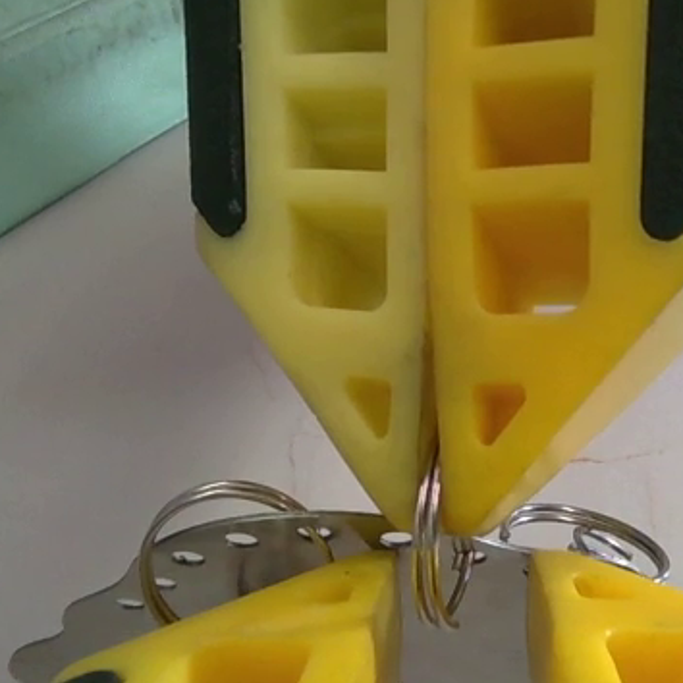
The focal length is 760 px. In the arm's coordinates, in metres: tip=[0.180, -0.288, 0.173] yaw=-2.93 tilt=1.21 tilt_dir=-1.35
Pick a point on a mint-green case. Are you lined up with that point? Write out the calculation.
Mint-green case: at (10, 4)
Where the gripper would land if lowered straight down: (463, 590)
Offset right in the image ≈ -0.213 m
Offset up in the image ≈ 0.313 m
Image right, in the arm's axes = (cos(yaw), sin(yaw)) = (cos(-2.93), sin(-2.93)) = (-0.978, -0.210)
Image up, in the arm's axes = (-sin(yaw), cos(yaw)) = (0.210, -0.978)
Move = offset right × image right + offset up × image up = -0.213 × (-0.978, -0.210) + 0.313 × (0.210, -0.978) = (0.274, -0.261) m
Goal = tip + move = (0.180, -0.288) + (0.274, -0.261) = (0.454, -0.549) m
Length of the move = √(0.274² + (-0.261)²) = 0.378 m
Lined up (within 0.02 m)? 0.378 ≥ 0.02, so no
